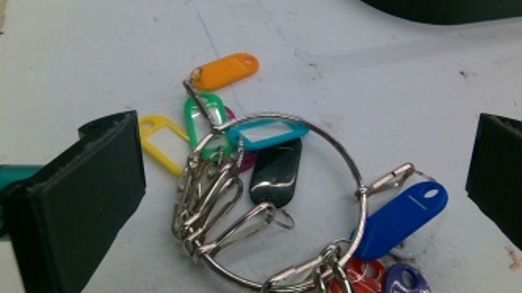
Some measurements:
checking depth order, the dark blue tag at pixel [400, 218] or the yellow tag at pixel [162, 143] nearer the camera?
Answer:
the dark blue tag
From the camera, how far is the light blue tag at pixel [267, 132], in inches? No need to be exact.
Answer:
7 inches
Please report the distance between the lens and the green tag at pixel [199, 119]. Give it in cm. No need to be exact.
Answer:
18 centimetres
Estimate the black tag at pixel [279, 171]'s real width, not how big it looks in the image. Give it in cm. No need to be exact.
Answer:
2 centimetres
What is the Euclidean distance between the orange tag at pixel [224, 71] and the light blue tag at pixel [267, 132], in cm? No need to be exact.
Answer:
6 centimetres
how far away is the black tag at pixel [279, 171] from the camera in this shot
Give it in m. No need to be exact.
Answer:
0.17 metres
